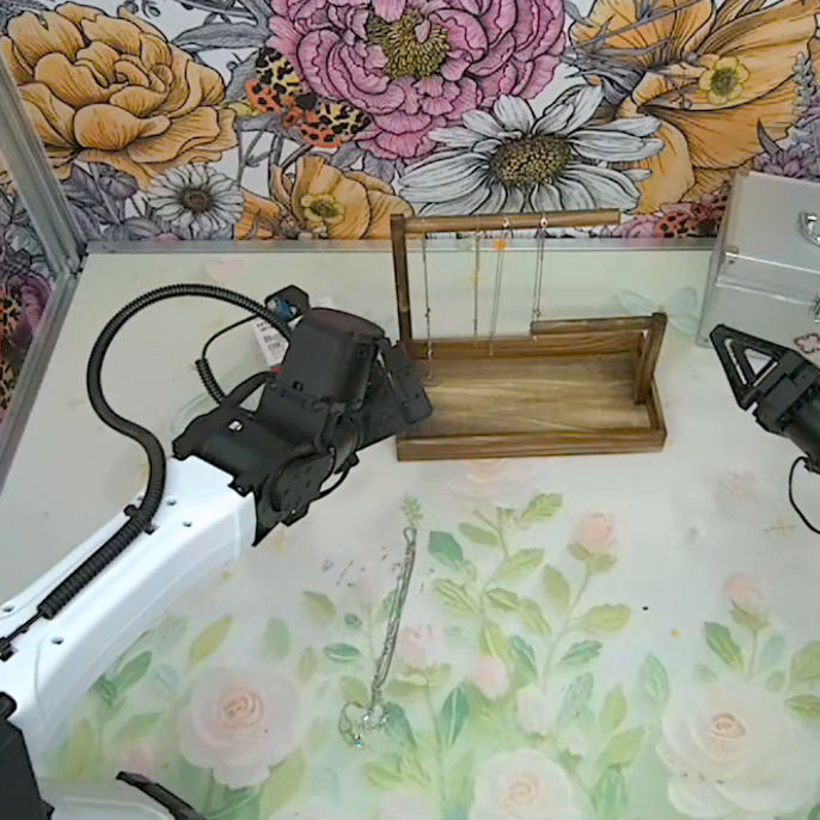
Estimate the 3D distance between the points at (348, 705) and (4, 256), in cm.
69.3
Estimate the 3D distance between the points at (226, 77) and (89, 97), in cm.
17.3
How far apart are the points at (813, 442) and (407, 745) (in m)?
0.45
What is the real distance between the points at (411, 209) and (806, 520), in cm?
67.0
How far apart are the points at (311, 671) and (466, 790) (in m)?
0.18
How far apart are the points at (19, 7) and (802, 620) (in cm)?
106.2
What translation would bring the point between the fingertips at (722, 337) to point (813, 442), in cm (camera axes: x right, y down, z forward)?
5.3, 8.7, -8.3
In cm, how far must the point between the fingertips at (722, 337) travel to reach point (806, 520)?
17.8
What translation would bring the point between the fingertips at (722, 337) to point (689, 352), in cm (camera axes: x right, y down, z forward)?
3.9, 2.1, 28.8
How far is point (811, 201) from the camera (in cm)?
106.9
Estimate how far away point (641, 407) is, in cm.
106.5
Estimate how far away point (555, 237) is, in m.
1.29
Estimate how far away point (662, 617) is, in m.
0.91
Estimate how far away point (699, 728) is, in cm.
84.1
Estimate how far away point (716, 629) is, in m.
0.91
